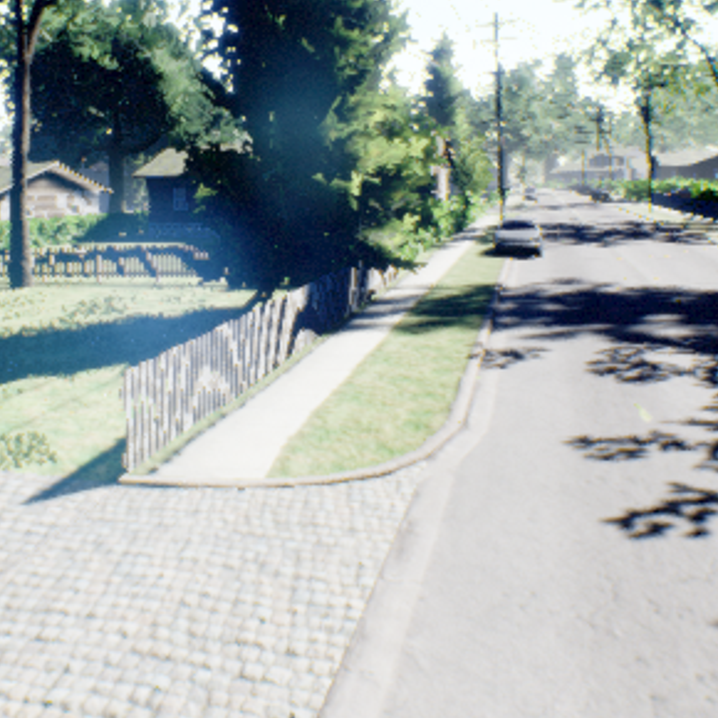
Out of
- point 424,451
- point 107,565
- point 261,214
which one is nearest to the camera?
point 107,565

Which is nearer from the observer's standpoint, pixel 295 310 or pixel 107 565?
pixel 107 565

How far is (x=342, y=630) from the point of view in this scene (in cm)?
663

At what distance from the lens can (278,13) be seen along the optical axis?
1911cm

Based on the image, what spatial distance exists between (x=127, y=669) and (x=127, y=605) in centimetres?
91

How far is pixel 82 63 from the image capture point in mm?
62779

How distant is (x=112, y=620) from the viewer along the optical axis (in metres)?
6.58

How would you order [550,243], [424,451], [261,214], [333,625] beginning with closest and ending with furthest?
[333,625] < [424,451] < [261,214] < [550,243]

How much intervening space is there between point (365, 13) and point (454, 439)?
41.5ft

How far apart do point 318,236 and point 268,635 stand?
14017mm

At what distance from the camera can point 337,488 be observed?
9.33 m

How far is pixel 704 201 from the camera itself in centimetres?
5934

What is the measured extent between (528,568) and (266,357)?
771cm

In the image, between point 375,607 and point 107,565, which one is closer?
point 375,607

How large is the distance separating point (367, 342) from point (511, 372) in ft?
10.9

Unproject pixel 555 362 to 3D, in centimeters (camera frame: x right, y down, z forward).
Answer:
(352, -8, 1563)

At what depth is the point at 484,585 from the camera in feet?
24.2

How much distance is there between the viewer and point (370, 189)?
1857 centimetres

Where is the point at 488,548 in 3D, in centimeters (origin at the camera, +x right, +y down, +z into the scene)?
(112, 165, 807)

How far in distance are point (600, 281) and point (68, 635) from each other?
23.3m

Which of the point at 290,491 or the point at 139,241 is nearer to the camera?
the point at 290,491

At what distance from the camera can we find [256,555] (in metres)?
7.74

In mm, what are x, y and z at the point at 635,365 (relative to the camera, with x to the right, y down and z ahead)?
(4811, -57, 15369)
